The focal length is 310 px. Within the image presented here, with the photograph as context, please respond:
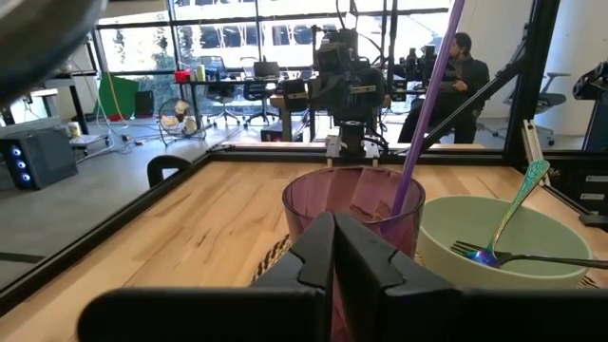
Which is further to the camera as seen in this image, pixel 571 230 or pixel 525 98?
pixel 525 98

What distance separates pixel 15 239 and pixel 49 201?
67.1cm

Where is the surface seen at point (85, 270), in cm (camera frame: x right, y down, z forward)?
(-28.5, 12.4, 39.3)

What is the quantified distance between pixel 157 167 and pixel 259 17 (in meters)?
4.249

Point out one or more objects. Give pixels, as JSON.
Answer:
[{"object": "person", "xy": [455, 80]}]

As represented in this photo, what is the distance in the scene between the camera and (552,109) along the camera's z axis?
3.861 meters

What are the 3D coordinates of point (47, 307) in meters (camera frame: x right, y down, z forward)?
(-0.286, 0.147, 0.336)

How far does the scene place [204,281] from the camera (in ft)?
1.215

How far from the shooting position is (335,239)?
0.294 feet

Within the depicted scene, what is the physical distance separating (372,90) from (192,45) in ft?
15.569

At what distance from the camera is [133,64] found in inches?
185.56

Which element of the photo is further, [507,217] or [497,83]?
[497,83]

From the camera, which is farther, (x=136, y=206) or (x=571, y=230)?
(x=136, y=206)

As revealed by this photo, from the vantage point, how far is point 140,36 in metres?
4.581

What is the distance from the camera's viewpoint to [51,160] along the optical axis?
310.2 cm

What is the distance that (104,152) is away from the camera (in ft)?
13.462

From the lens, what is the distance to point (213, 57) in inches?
180.69

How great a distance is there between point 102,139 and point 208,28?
7.180 feet
